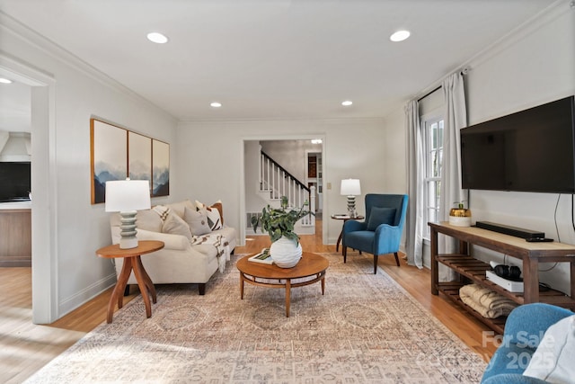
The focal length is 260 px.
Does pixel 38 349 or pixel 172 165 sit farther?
pixel 172 165

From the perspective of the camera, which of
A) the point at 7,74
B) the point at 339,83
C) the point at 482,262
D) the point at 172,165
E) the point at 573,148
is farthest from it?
the point at 172,165

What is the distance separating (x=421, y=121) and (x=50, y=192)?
4.44 meters

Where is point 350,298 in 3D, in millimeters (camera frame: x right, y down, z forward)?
(660, 1105, 2748)

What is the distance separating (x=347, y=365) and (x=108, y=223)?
9.72 ft

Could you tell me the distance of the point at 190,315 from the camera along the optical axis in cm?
242

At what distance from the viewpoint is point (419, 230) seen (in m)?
3.89

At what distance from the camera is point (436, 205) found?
12.3 feet

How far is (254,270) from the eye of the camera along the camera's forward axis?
2.46 m

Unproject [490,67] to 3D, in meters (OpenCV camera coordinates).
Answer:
(1.95, -1.19, 2.52)

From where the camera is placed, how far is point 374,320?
90.6 inches

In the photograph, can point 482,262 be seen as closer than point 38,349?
No

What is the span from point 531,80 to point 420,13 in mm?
1085

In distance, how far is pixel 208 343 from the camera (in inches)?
78.5

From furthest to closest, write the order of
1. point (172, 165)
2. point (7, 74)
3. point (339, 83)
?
point (172, 165) → point (339, 83) → point (7, 74)

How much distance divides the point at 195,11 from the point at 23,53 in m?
1.51

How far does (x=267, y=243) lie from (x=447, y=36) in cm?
425

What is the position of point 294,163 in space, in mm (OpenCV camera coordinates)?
(211, -899, 8250)

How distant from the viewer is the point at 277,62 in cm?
268

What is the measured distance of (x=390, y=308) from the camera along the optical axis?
2529 mm

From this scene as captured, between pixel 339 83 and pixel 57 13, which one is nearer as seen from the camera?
pixel 57 13

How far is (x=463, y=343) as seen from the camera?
1955mm

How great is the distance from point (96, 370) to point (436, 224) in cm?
313
